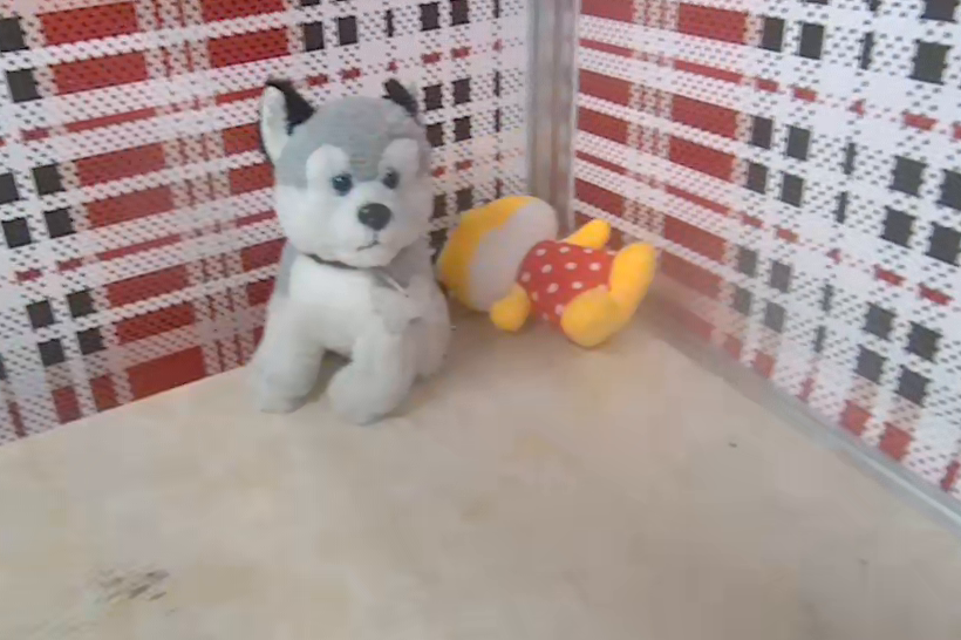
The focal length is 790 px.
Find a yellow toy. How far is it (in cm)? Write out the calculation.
Location: (515, 271)
Edges: (448, 240), (639, 303)
Size in the image = √((639 − 448)² + (303 − 240)²) = 201 px
Actual size ≈ 17.1 cm
Distance from the camera = focal length × actual size ÷ size in the image = 790 × 17.1 ÷ 201 = 67.2 cm
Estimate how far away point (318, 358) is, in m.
0.621
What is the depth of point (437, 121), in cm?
75.1
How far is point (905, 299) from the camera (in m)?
0.529
